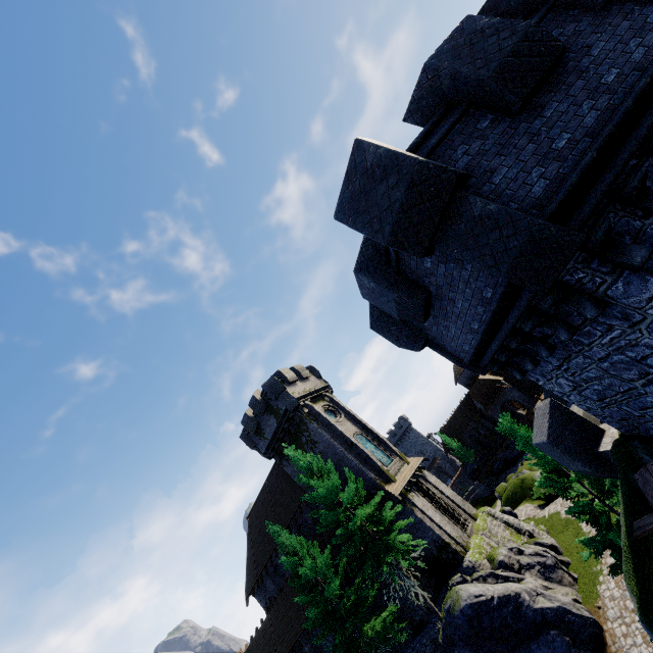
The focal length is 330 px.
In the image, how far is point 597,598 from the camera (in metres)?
17.9

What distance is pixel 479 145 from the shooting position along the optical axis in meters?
5.29

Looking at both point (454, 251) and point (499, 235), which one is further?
point (454, 251)

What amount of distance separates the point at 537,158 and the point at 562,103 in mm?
1186

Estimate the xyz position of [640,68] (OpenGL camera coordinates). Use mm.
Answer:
(4853, 3985, -5051)

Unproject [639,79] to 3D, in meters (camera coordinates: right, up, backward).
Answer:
(4.78, 3.78, -4.99)

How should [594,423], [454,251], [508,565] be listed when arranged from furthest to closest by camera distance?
[508,565]
[594,423]
[454,251]

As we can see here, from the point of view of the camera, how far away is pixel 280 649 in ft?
90.6

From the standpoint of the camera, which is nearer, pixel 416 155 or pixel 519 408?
pixel 416 155

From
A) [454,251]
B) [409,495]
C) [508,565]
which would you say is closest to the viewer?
[454,251]

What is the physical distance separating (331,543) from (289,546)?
461cm

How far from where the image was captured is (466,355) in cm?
878

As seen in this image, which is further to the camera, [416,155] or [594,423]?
[594,423]

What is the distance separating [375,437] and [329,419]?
4.93 meters

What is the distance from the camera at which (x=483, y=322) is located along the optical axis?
21.6 ft

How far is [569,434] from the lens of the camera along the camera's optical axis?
931cm

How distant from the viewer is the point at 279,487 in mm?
32906

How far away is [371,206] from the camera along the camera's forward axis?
544 centimetres

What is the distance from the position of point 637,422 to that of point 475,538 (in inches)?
865

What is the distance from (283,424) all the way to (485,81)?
28.1 meters

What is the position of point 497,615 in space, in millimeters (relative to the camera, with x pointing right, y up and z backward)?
(8817, -14923, -16844)

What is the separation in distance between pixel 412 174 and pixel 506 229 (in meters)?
1.57

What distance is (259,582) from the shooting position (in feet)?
108
